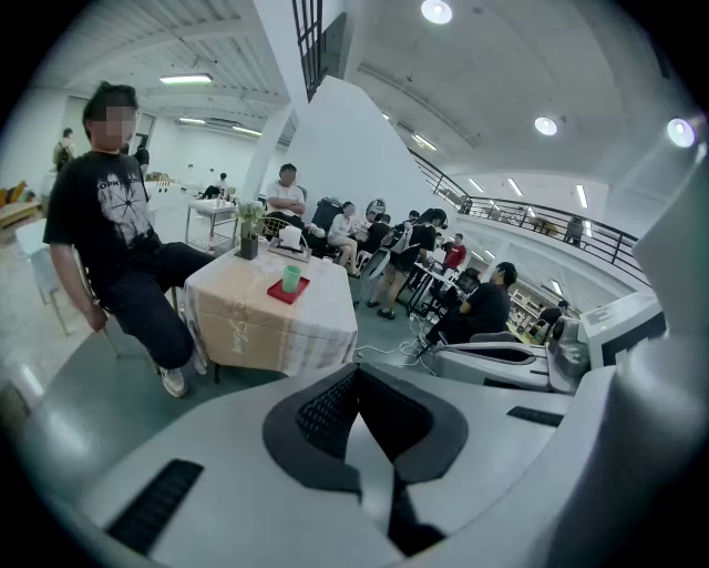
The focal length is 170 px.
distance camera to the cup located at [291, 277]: 0.58 metres
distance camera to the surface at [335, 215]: 2.88 metres
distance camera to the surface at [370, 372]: 0.09 metres
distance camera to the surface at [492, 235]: 4.14 metres
